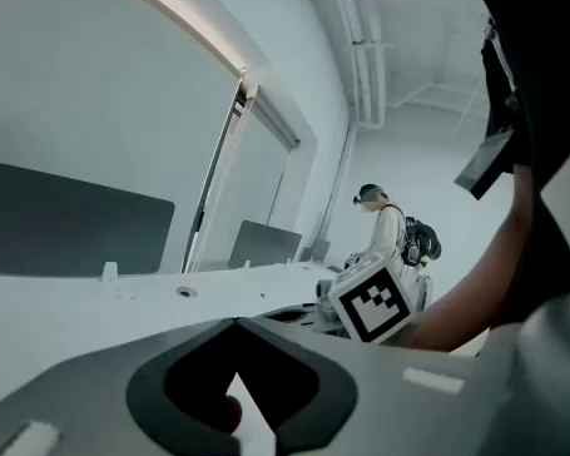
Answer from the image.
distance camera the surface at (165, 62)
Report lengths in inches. 19.6
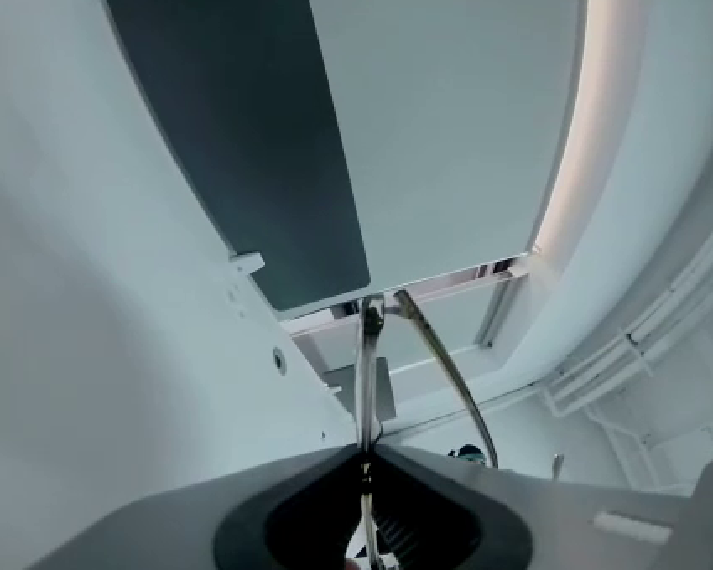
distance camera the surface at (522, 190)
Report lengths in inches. 30.4
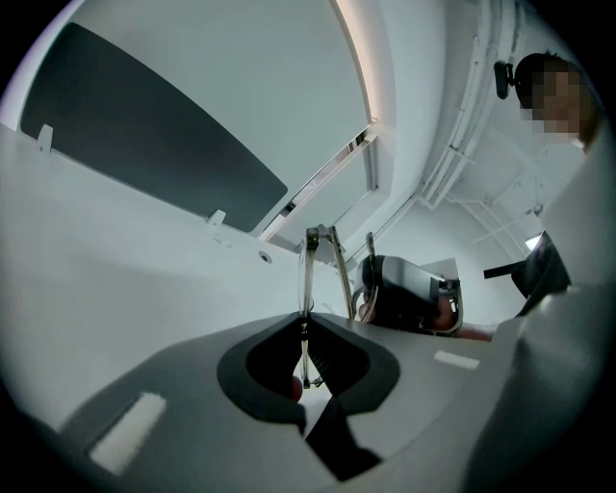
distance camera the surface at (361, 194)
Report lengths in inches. 62.9
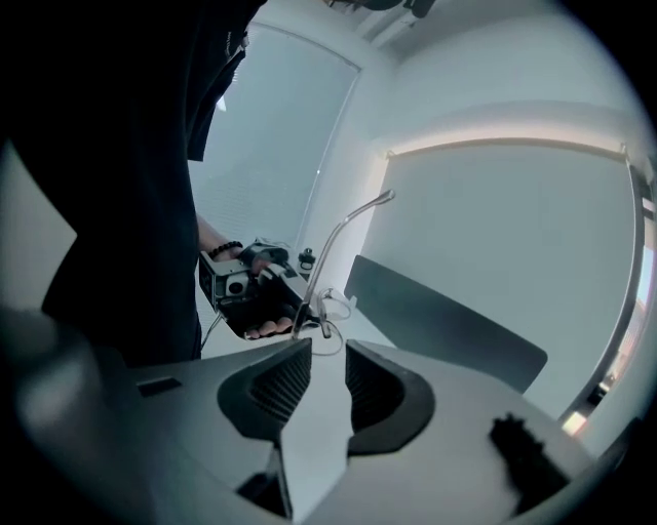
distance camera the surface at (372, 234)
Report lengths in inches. 40.4
